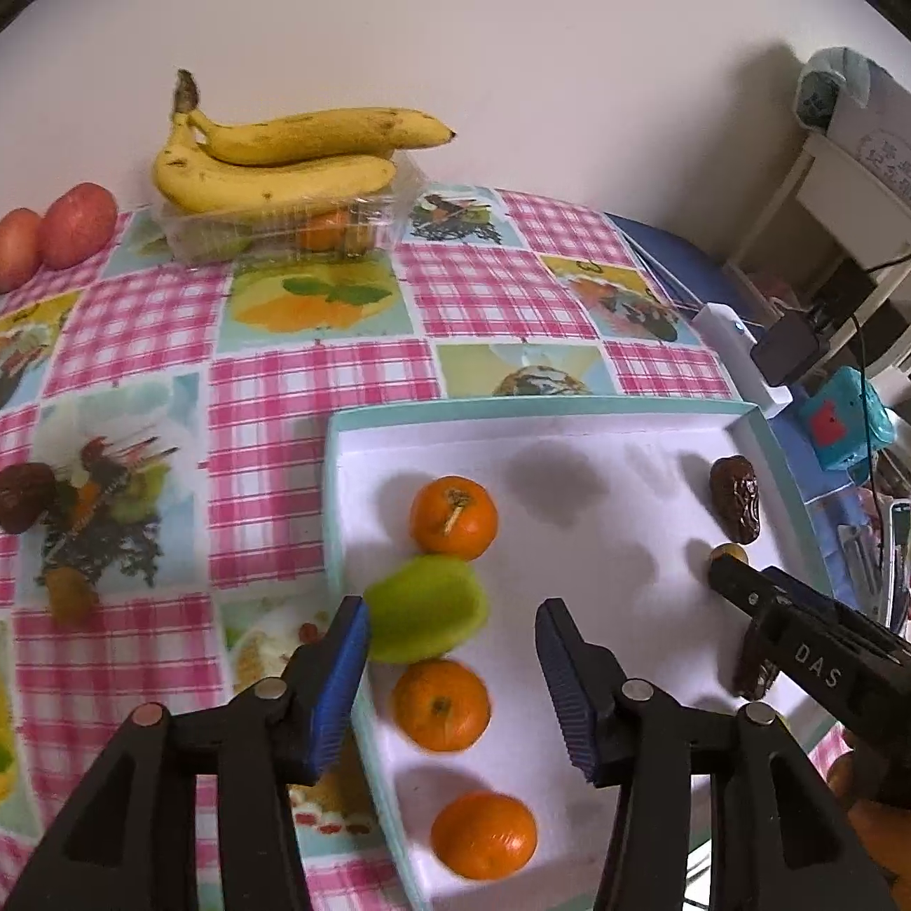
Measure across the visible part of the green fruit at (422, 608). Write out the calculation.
True size ≈ 3.6 cm
Opposite edges: (410, 560), (435, 656)
Size in the image = sqrt((435 - 410)^2 + (656 - 560)^2) = 99 px
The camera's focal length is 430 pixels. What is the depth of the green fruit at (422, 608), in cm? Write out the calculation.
Distance = focal length * true size / size in the image = 430 * 3.6 / 99 = 15.6 cm
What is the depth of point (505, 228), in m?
0.340
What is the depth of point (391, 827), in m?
0.115
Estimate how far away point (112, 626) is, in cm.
14.4
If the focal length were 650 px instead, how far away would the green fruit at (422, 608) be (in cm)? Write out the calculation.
Distance = focal length * true size / size in the image = 650 * 3.6 / 99 = 23.6 cm
